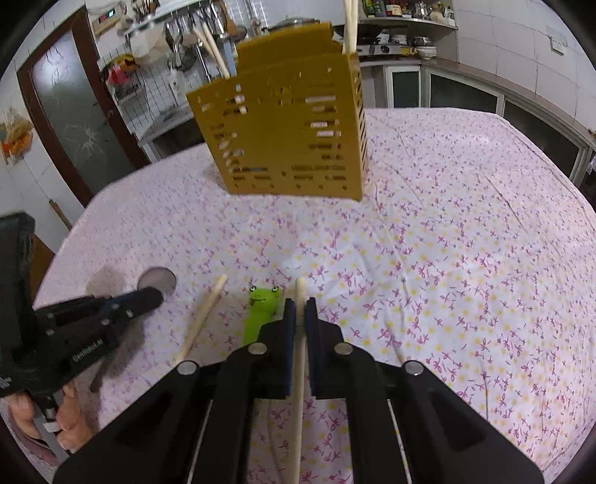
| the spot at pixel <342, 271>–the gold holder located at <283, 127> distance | 12.4 centimeters. |
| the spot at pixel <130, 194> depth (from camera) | 35.4 centimeters. |
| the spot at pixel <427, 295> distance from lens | 13.2 centimeters. |
